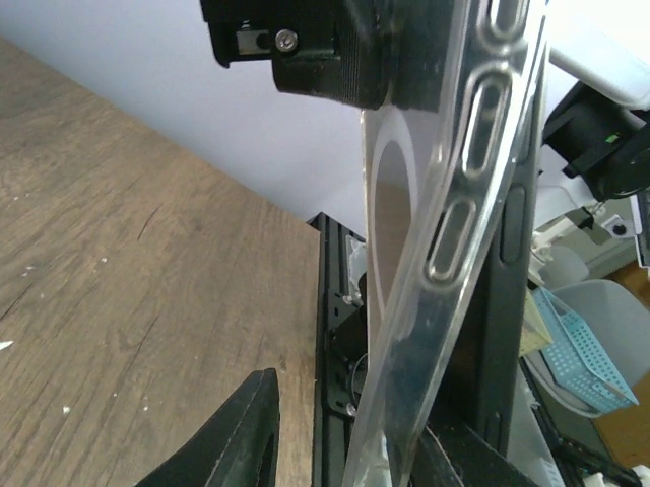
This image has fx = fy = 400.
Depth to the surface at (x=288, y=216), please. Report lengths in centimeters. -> 69.3 cm
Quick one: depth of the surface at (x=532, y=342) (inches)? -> 34.1 in
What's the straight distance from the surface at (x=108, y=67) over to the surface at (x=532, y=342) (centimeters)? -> 96.3 cm
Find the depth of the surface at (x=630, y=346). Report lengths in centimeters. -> 106.0 cm
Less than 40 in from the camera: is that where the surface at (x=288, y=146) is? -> yep
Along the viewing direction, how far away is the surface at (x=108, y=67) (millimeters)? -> 611 mm
